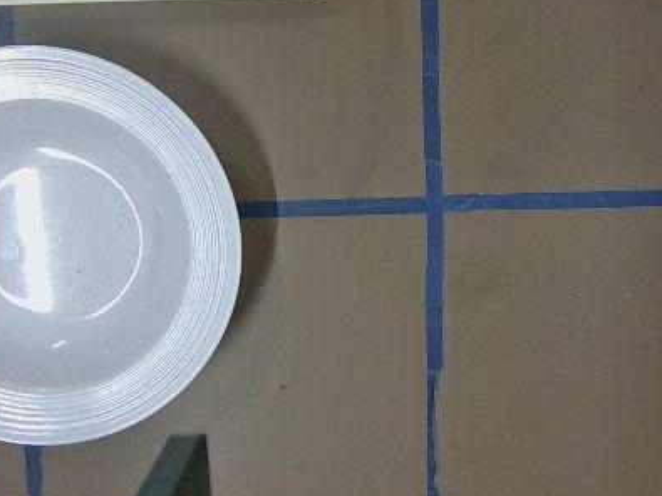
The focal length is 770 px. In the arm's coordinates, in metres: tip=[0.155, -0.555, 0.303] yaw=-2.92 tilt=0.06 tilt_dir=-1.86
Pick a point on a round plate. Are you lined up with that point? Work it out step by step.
Round plate: at (42, 220)
Where the gripper would land: (392, 241)
Offset right in the picture: about -0.202 m
Offset up in the picture: about 0.016 m
Picture right, in the arm's axes = (cos(yaw), sin(yaw)) = (cos(-2.92), sin(-2.92)) = (-0.976, -0.220)
Picture up, in the arm's axes = (-sin(yaw), cos(yaw)) = (0.220, -0.976)
Move = offset right * picture right + offset up * picture up = -0.202 * (-0.976, -0.220) + 0.016 * (0.220, -0.976) = (0.201, 0.029) m
New position = tip + move = (0.155, -0.555) + (0.201, 0.029) = (0.356, -0.526) m
Length of the move = sqrt(0.201^2 + 0.029^2) = 0.203 m
Lined up (within 0.02 m)? 0.203 >= 0.02, so no
